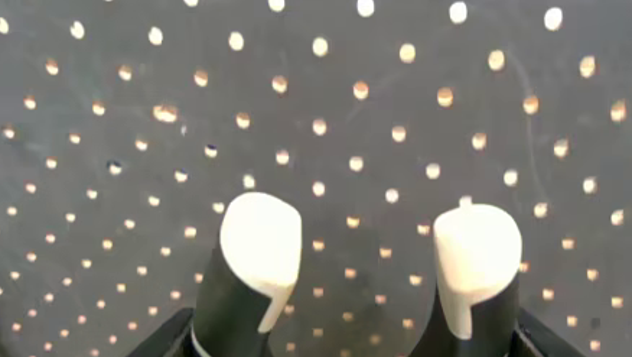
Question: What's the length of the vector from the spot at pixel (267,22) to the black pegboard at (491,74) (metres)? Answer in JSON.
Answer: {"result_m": 0.065}

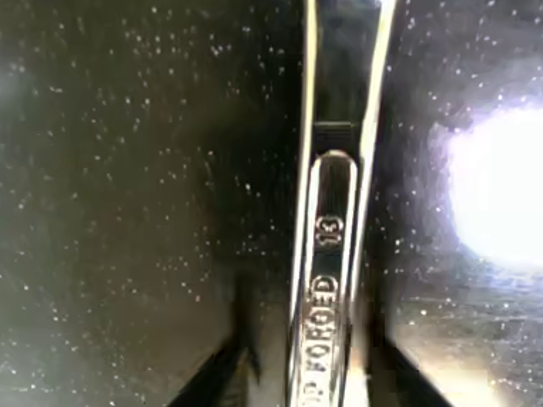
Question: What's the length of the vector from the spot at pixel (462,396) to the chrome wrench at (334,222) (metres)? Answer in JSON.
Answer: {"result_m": 0.051}

